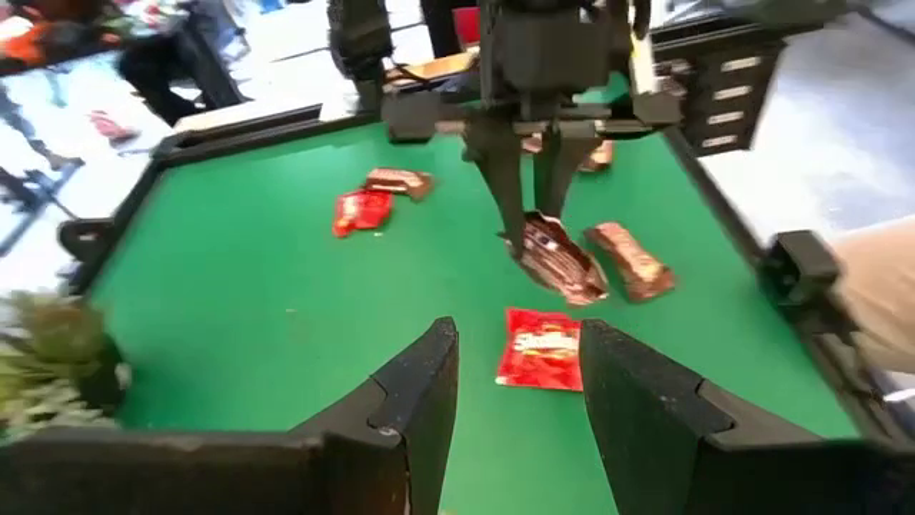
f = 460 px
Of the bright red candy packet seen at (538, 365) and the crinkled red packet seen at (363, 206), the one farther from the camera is the crinkled red packet.
